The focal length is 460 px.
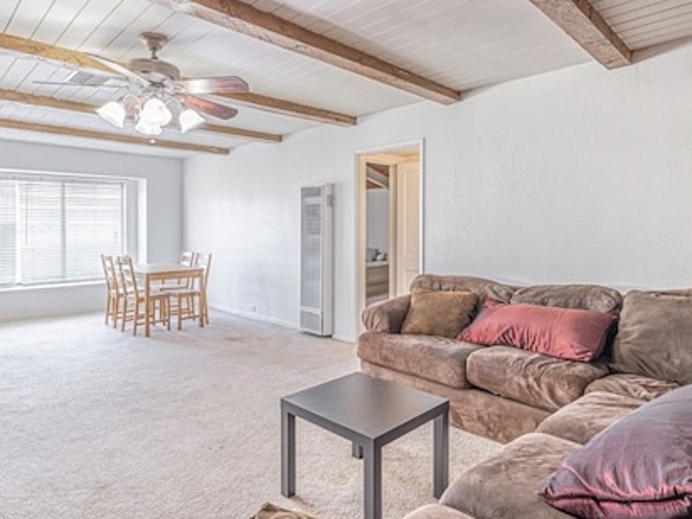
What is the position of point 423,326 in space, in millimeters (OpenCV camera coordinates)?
(545, 470, 3470)

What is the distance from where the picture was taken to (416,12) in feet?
7.83

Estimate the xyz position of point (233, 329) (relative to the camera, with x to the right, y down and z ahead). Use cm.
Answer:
(-137, 82, 550)

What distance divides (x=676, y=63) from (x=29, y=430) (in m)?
4.54

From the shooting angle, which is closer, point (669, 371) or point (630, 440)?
point (630, 440)

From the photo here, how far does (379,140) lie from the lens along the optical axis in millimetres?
4608

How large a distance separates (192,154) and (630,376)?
5.95 metres

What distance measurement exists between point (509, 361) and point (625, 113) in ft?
5.98

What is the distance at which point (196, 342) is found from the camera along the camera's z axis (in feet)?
15.9

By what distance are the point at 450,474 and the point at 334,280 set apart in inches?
114

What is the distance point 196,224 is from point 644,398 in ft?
20.2

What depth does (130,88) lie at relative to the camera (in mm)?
2870

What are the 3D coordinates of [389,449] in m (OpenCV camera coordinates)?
(0.23, 1.05, 2.71)

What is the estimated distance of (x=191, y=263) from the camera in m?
6.19

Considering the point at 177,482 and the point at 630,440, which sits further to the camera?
the point at 177,482

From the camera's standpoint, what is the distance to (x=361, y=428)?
76.0 inches

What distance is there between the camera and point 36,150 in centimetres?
559

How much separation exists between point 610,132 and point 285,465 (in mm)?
2914

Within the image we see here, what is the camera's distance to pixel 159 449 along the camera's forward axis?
2.58 meters

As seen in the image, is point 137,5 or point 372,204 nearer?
point 137,5

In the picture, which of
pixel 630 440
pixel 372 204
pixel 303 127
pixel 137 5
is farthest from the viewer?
pixel 372 204

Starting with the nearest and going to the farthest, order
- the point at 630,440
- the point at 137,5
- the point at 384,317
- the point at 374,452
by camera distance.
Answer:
1. the point at 630,440
2. the point at 374,452
3. the point at 137,5
4. the point at 384,317

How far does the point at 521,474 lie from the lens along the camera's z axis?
1.56m
